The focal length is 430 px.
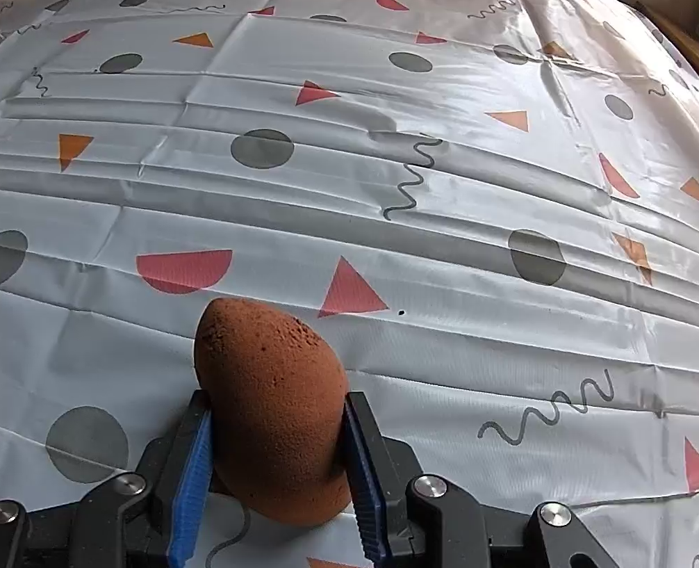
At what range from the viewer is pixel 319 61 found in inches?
9.94

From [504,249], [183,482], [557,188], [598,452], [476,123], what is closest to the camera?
[183,482]

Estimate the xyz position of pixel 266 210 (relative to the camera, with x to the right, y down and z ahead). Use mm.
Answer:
(-34, -31, 175)

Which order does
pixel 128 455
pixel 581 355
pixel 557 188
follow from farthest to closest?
pixel 557 188, pixel 581 355, pixel 128 455

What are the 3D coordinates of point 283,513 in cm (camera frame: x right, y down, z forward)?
(-1.6, 6.3, 10.4)

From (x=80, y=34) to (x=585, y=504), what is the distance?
1.494 feet

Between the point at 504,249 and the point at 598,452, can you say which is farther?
the point at 504,249

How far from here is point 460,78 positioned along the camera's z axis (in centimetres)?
26.1

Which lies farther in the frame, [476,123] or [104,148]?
[476,123]

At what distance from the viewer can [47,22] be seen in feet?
0.939

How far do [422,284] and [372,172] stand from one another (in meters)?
0.063

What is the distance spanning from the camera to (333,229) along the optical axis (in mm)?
174

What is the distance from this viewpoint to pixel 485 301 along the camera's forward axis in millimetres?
166

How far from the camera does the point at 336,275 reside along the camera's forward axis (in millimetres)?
162

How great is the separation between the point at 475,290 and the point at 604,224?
0.104m

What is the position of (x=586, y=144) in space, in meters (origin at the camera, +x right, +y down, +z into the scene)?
(0.160, -0.091, 0.242)

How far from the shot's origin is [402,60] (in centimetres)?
26.7

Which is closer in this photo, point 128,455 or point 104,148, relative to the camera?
point 128,455

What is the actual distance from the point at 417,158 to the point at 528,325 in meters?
0.097

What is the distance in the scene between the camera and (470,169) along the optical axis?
0.681ft

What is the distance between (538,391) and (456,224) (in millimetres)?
79

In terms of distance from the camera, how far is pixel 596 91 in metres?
0.278

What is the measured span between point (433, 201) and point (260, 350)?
0.119m
